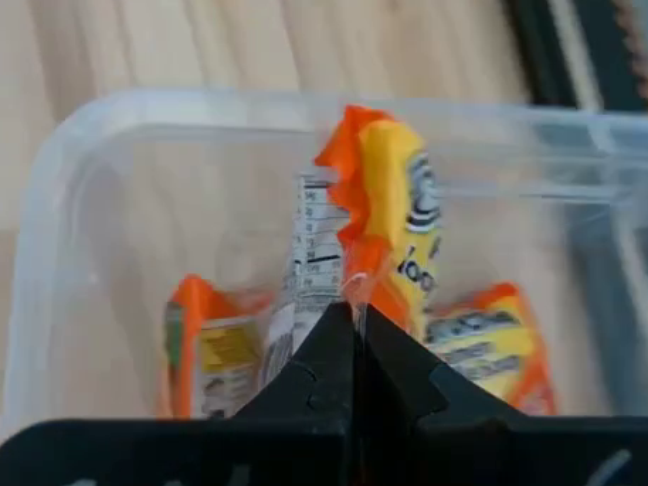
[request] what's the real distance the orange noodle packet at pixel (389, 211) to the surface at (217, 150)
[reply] 17.9 cm.
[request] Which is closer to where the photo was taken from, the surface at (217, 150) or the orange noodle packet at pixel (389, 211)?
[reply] The orange noodle packet at pixel (389, 211).
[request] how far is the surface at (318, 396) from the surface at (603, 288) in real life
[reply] 27.2 cm.
